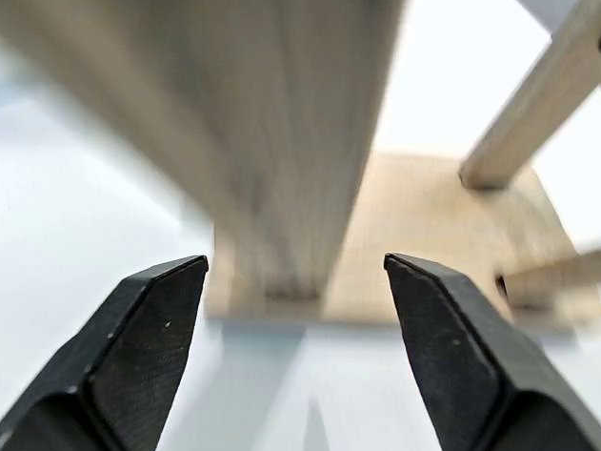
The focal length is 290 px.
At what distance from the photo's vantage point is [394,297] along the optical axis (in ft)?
0.30

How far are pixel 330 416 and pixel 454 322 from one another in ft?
0.36

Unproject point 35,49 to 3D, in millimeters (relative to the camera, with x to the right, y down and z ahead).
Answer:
(-42, -28, 46)

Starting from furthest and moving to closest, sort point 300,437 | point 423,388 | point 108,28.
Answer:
point 300,437
point 423,388
point 108,28

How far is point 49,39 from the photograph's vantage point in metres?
0.04

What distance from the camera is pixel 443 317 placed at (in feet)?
0.21

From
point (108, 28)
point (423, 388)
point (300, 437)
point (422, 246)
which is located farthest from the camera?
point (422, 246)

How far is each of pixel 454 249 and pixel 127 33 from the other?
18.7cm

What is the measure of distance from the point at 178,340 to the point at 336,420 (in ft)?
0.34

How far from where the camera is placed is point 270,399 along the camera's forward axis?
14.0cm

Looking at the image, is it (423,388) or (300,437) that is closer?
(423,388)

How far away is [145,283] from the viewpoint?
0.07 metres

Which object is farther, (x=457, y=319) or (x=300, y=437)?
(x=300, y=437)

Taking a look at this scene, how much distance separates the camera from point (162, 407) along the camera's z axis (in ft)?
0.22

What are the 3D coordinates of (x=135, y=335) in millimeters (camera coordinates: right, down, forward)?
(-34, 23, 59)

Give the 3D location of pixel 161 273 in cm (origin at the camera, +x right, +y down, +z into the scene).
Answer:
(-3.6, 1.2, 7.4)

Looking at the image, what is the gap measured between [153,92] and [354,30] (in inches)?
1.44

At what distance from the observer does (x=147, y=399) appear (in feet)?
0.20

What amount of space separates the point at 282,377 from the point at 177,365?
0.08 m

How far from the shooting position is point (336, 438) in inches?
5.28

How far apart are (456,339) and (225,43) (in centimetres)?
6.9

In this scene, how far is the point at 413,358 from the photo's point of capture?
0.08 m

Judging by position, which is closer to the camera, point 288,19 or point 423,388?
point 288,19
